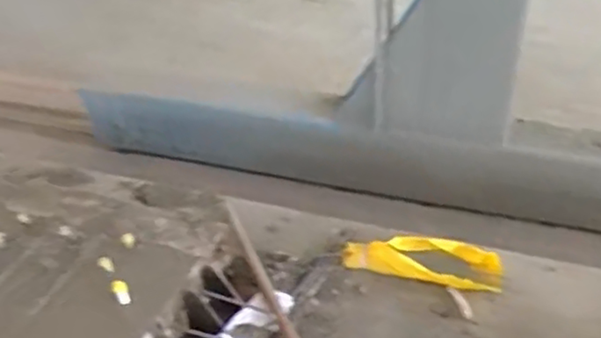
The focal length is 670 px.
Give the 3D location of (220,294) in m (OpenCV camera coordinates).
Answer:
(-0.209, 0.328, 1.754)

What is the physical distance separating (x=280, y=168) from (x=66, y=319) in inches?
47.60

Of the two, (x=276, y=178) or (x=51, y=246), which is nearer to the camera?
(x=51, y=246)

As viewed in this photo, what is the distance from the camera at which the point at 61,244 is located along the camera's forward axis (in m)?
1.87

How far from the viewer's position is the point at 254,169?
2.87 meters

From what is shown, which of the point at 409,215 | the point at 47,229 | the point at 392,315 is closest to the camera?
the point at 392,315

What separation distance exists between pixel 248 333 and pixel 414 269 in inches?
20.11

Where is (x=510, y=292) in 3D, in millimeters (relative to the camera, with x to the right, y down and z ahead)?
(573, 339, 1797)

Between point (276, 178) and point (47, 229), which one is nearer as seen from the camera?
point (47, 229)

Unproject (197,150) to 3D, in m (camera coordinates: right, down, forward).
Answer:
(-0.453, -0.081, 2.962)

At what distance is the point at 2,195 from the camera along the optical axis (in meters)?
2.04

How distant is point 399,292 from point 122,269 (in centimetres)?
75.0

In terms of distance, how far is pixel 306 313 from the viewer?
5.949 ft

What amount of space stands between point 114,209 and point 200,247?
36.2 cm

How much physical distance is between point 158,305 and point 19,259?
0.42m

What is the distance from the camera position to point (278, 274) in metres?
1.94

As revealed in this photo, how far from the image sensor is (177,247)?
5.859 ft

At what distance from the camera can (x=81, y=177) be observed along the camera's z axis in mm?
2520

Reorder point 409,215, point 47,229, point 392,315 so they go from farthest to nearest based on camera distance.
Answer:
point 409,215
point 47,229
point 392,315

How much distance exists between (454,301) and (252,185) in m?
1.32

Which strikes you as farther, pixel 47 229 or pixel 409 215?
pixel 409 215

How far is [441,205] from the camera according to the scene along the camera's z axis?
256.7 cm

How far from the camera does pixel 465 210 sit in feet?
8.34
